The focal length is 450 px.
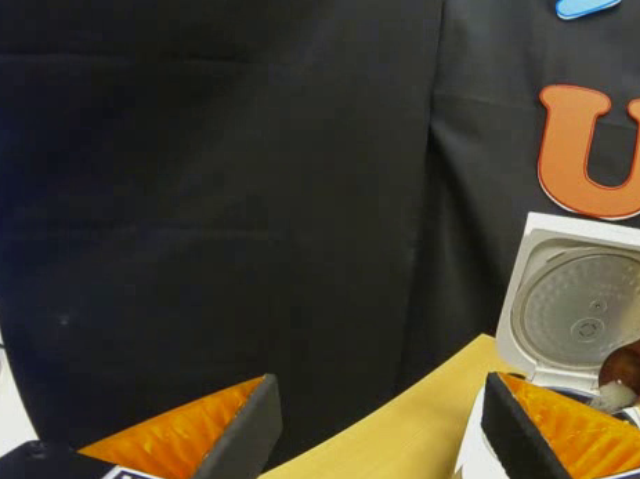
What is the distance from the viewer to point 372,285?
3.071 ft

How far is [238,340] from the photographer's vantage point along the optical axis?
0.79m

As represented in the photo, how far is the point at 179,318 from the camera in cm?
70.5

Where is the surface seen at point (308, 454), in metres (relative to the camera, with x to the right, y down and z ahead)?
(-0.026, 0.306, 0.493)

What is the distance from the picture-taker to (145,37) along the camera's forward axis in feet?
1.75

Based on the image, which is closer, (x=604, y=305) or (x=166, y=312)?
(x=604, y=305)

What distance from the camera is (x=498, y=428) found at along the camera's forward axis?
127 millimetres

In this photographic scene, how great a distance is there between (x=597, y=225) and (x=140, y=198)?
60.2 cm

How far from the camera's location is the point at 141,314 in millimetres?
666

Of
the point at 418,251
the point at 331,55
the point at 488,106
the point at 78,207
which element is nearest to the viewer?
the point at 78,207

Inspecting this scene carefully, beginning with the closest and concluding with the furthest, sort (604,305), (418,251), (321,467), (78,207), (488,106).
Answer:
(604,305), (321,467), (78,207), (488,106), (418,251)

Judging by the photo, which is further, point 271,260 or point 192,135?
point 271,260

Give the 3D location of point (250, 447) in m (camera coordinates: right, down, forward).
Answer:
(-0.024, 0.074, 0.123)

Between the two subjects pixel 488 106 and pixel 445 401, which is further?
pixel 488 106

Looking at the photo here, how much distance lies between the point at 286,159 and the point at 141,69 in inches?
11.77

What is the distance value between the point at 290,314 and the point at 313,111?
16.87 inches

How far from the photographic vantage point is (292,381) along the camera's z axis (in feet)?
2.91

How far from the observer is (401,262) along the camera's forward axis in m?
0.97

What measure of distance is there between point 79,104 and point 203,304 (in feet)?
1.34

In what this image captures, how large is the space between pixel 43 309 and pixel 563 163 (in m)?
0.98

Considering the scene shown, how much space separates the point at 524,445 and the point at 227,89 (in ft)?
2.17

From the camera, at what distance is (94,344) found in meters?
0.63

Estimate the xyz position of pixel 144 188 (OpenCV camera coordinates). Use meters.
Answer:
(-0.263, -0.078, 0.616)
